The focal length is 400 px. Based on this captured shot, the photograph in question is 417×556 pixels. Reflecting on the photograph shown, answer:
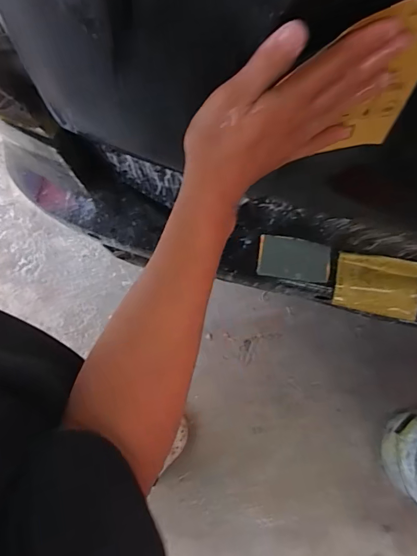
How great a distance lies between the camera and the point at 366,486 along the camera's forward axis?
1.19 m

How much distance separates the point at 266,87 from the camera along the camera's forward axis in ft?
0.86

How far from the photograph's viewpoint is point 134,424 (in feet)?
0.95

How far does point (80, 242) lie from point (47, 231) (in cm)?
11.9

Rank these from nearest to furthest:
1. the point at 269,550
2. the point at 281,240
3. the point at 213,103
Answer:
the point at 213,103 < the point at 281,240 < the point at 269,550

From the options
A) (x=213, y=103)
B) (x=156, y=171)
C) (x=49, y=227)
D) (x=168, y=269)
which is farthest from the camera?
(x=49, y=227)

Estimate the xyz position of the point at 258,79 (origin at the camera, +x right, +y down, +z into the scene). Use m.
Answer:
(0.032, -0.128, 0.260)

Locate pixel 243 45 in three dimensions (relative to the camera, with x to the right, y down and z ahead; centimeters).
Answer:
(2.3, -15.6, 27.0)

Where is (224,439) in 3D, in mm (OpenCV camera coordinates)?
(48, 507, 1257)

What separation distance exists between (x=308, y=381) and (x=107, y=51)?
3.799 feet

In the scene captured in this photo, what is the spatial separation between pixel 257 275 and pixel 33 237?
3.193 ft

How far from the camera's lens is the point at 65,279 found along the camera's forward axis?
132.9 centimetres

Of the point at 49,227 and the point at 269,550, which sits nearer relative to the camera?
the point at 269,550

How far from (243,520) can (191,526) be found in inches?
5.98

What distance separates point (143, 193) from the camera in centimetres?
65.4

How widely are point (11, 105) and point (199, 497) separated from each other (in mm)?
1142

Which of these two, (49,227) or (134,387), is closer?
(134,387)

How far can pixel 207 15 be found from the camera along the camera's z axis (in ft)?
0.85

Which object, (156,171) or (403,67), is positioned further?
(156,171)

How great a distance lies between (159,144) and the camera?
1.359ft

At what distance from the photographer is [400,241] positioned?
56.7cm

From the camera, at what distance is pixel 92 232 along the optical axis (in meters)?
0.70

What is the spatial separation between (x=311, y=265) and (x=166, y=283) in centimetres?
42.0
